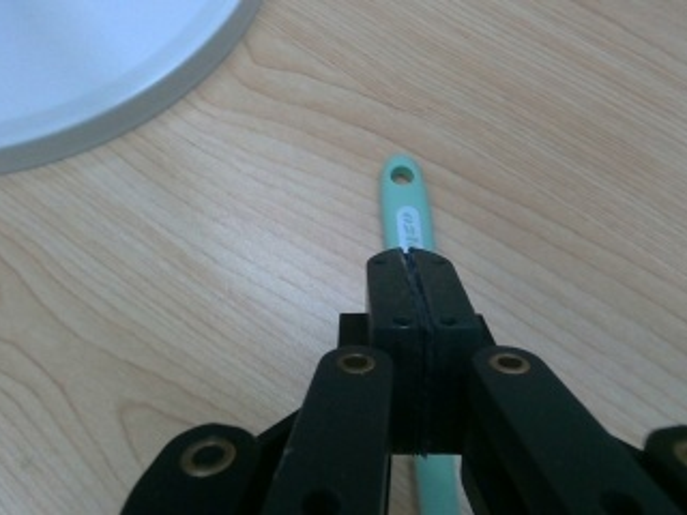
**Estimate the camera's range to the slim mint-green handle @ (406, 211).**
From where the picture was taken, the slim mint-green handle @ (406, 211) is about 14.5 cm away.

**Estimate the distance between the camera and pixel (1, 254).**
The estimated depth of pixel (1, 254) from the camera is 15.0 cm.

**I'm checking: pixel (542, 241) further than 10 cm from the camera? (Y/N)**
Y

**What depth would a depth sensor at the camera report for pixel (424, 305)?**
In camera coordinates, pixel (424, 305) has a depth of 8.6 cm.

**How far is pixel (153, 282) from me, looking through this camera?**
The distance between the lens and pixel (153, 282) is 14.5 cm.

**Along the optical axis, what's the offset from pixel (443, 490) to pixel (346, 101)?**
Relative to pixel (443, 490), pixel (346, 101) is further back by 7.4 cm.

